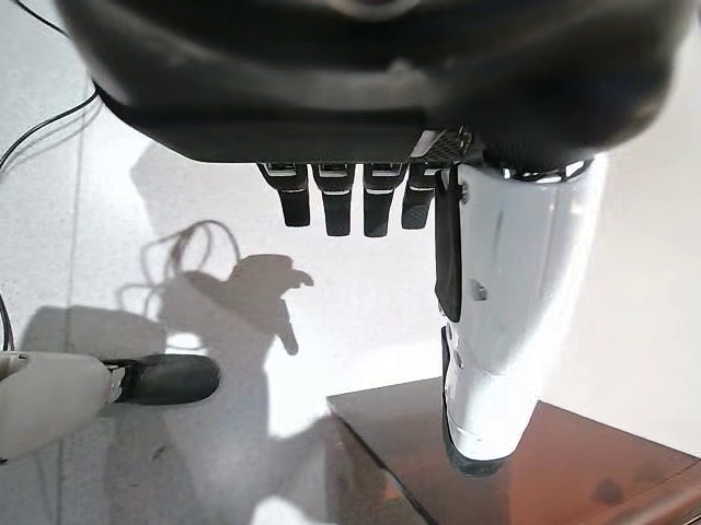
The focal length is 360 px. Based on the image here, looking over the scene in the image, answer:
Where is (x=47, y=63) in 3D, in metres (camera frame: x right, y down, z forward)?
(-0.387, -0.242, 0.437)

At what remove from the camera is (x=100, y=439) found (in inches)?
14.66

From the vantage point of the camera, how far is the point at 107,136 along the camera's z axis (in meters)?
0.443

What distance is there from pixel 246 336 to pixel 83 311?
17.7cm

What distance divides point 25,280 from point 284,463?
35.2cm

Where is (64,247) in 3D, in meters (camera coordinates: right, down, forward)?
(-0.334, -0.011, 0.401)

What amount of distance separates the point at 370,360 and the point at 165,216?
324 mm

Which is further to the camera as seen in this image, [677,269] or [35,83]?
[677,269]

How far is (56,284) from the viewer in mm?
391

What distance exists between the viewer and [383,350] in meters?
0.491

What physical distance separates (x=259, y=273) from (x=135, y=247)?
146 millimetres

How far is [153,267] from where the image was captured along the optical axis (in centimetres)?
42.7

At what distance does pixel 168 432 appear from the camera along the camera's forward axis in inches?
15.50

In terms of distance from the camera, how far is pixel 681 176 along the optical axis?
0.756m

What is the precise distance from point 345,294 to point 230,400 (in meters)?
0.193

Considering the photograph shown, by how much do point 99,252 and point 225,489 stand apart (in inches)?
12.09

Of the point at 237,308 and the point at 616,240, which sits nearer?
the point at 237,308

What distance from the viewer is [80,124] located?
1.429 feet

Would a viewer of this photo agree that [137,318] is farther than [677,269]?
No

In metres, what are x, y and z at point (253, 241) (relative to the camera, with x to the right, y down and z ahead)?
(-0.141, -0.022, 0.473)

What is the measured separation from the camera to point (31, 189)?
1.321ft
